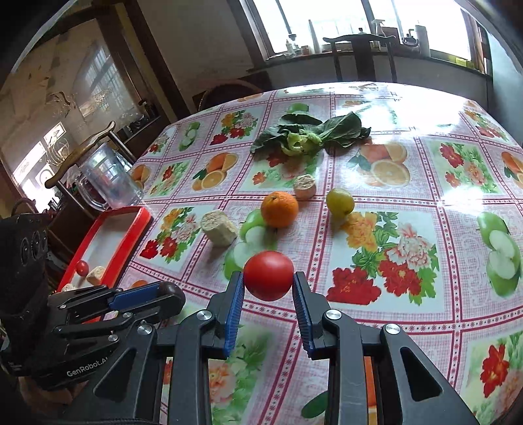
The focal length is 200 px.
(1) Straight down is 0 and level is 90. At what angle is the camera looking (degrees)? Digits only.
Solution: 48
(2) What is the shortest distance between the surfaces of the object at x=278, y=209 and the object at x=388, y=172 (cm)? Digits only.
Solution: 10
